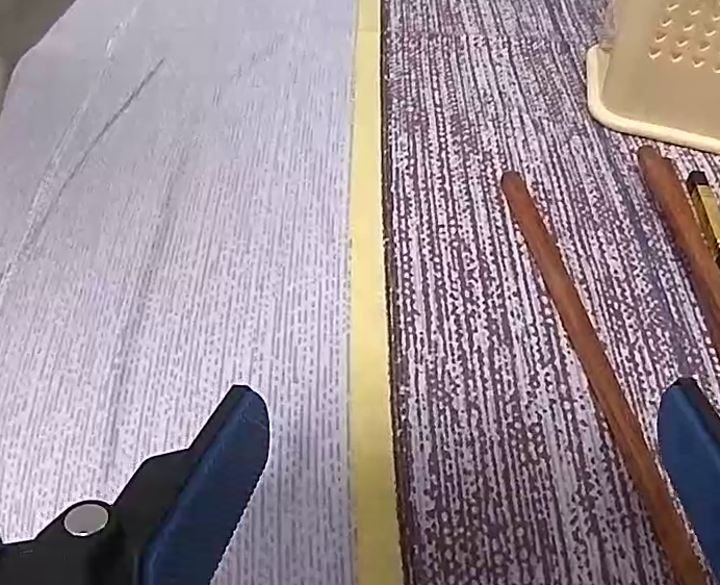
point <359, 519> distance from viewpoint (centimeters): 14.5
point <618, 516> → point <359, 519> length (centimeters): 6.3
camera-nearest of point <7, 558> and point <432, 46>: point <7, 558>
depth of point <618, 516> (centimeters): 14.3
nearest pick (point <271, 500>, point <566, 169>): point <271, 500>
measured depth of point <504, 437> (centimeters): 15.7
